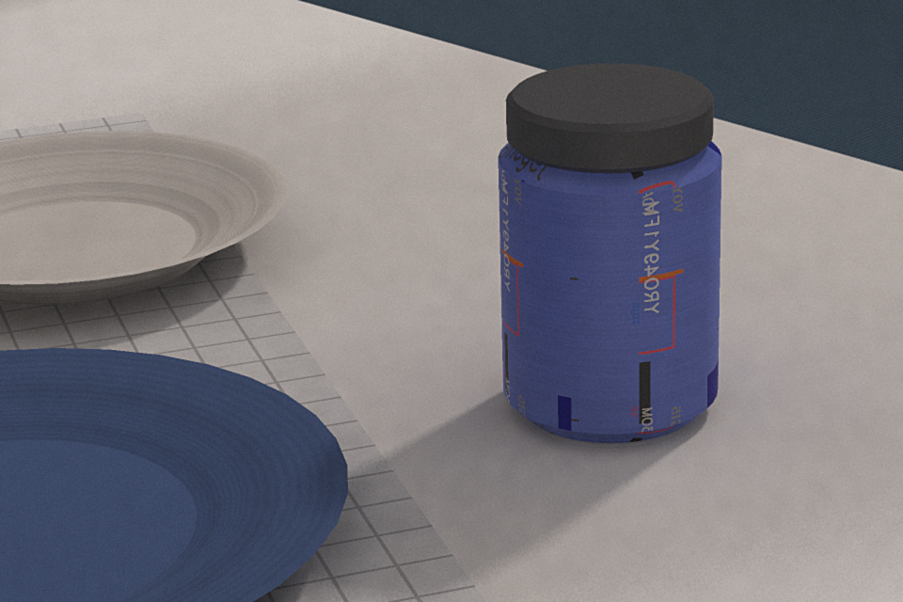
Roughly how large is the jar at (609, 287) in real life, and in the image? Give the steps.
Real span ≈ 11.6 cm
Endpoints: (609, 63), (609, 442)
Span in pixels = 442 - 63 = 379 px
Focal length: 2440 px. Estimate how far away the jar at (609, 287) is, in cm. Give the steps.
Distance = focal length × real span / span in pixels = 2440 × 11.6 / 379 = 74.7 cm
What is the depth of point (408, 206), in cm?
92.9
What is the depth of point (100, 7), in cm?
119.3
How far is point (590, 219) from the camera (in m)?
0.704
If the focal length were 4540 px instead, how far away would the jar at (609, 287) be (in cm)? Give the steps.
Distance = focal length × real span / span in pixels = 4540 × 11.6 / 379 = 139.0 cm
